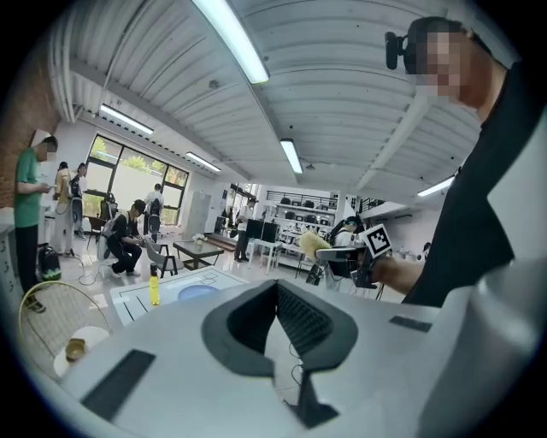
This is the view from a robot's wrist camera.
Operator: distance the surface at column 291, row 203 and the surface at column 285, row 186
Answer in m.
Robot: Straight line: 0.903 m.
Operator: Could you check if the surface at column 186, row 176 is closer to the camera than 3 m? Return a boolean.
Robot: false
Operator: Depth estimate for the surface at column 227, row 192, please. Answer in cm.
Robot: Close to 498.4 cm.
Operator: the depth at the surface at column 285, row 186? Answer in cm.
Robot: 450.4 cm.
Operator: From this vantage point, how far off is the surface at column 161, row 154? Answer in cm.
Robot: I'd say 301.5 cm.
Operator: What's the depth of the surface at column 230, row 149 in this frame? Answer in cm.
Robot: Approximately 298.8 cm.
